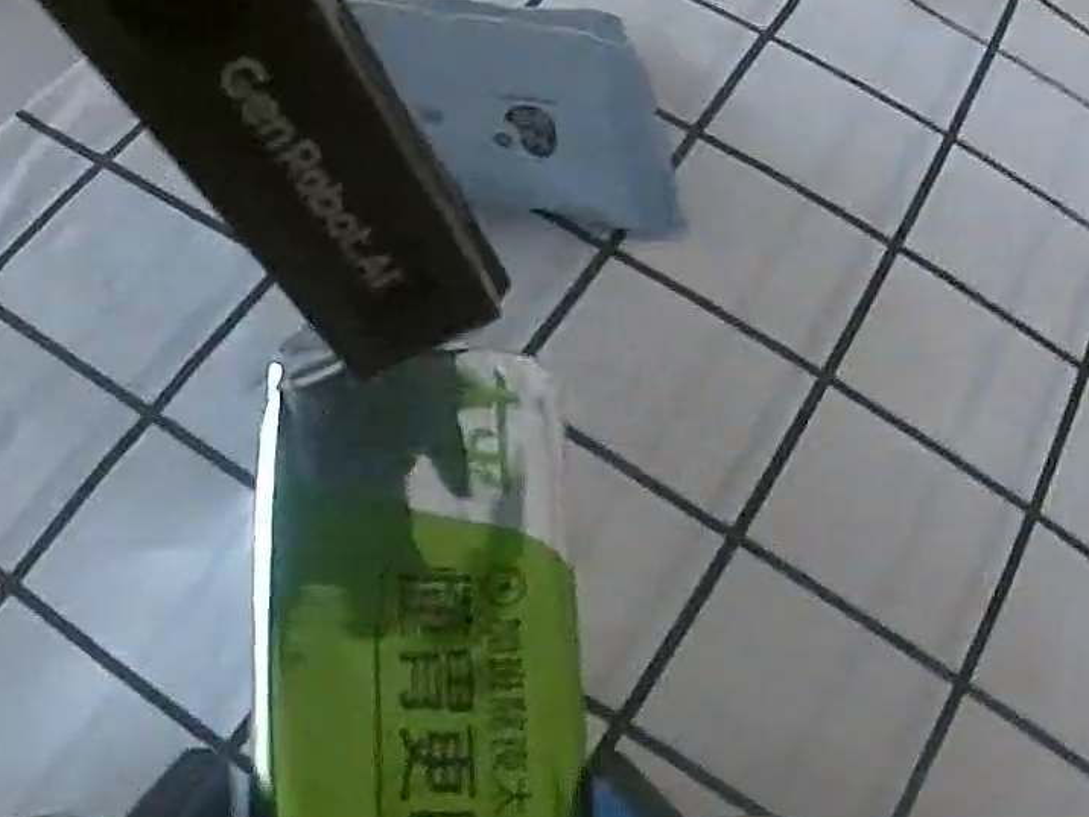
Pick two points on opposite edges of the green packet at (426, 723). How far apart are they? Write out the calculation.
True size ~ 4.5 cm
Edges: (254, 730), (584, 717)
Size in the image = sqrt((584 - 254)**2 + (730 - 717)**2) = 330 px
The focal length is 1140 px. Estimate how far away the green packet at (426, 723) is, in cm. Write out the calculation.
Distance from the camera = focal length * true size / size in the image = 1140 * 4.5 / 330 = 15.5 cm
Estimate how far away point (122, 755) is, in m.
0.17
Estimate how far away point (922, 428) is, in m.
0.19
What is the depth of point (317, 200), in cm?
10.6
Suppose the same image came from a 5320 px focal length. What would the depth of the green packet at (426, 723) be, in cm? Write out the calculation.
Distance from the camera = focal length * true size / size in the image = 5320 * 4.5 / 330 = 72.5 cm
